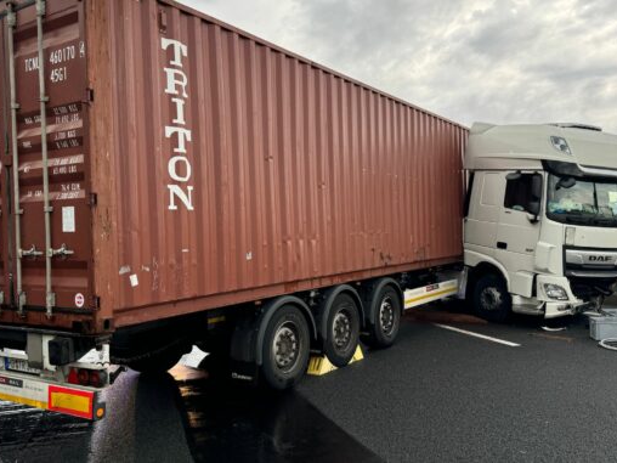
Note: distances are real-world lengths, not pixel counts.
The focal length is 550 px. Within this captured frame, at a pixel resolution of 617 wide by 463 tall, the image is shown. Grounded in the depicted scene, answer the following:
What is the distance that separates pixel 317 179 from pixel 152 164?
225 centimetres

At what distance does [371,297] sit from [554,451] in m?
3.34

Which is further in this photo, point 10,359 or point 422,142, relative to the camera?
point 422,142

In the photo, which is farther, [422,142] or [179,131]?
[422,142]

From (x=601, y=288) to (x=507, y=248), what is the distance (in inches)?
60.3

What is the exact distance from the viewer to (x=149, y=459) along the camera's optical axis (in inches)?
147

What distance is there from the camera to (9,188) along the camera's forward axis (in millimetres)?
4082

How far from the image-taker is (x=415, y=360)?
21.3ft

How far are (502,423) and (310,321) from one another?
215 centimetres

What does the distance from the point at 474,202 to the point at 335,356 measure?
4302mm

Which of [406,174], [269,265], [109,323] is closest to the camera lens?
[109,323]

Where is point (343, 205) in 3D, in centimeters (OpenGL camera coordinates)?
(40, 29, -633)

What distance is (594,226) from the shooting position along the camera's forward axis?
8022 millimetres

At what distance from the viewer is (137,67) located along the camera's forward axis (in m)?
3.97

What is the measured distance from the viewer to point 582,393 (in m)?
5.11

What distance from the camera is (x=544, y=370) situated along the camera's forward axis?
19.6 ft

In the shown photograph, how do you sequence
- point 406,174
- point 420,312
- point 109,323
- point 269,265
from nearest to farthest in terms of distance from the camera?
point 109,323, point 269,265, point 406,174, point 420,312

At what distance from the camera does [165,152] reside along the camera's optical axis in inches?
164

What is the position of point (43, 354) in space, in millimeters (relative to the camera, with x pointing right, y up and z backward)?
(-1841, -852, -3869)

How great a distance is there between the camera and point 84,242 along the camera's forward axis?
12.0 feet

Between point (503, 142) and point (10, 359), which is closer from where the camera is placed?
point (10, 359)

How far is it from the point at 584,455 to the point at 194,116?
3.77 metres

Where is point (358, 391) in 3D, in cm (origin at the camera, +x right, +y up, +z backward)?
(48, -153, -527)
